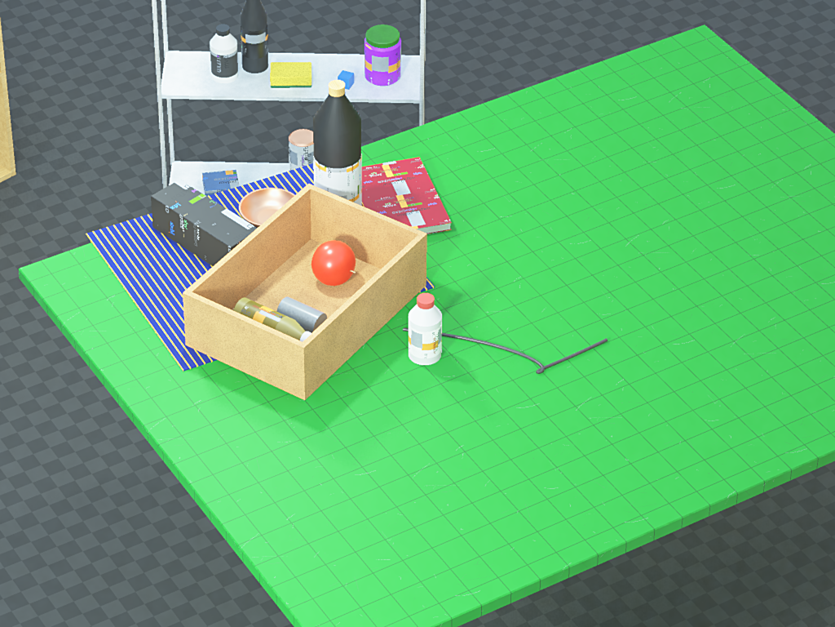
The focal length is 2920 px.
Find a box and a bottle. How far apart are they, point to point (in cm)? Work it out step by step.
Box: pixel (197, 222), depth ≈ 532.5 cm
Bottle: pixel (425, 331), depth ≈ 509.6 cm
Offset in the image plane ≈ 46.0 cm
Depth offset = 532.5 - 509.6 = 22.9 cm
Total distance = sqrt(offset in the image plane^2 + depth offset^2) = sqrt(46.0^2 + 22.9^2) = 51.4 cm
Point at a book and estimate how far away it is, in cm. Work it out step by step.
Position in the image: (404, 194)
Opposite edges: (362, 205), (436, 193)
Span in the image = sqrt((436 - 362)^2 + (205 - 193)^2) = 75 px
Physical span ≈ 14.3 cm
Depth = focal length * physical span / span in the image = 2920 * 14.3 / 75 = 556.7 cm
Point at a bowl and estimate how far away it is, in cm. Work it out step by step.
Position in the image: (262, 204)
Opposite edges: (244, 218), (278, 188)
Span in the image = sqrt((278 - 244)^2 + (218 - 188)^2) = 45 px
Physical span ≈ 9.0 cm
Depth = focal length * physical span / span in the image = 2920 * 9.0 / 45 = 584.0 cm
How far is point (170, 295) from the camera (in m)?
5.283
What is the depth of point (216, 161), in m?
6.864
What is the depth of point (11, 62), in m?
7.164
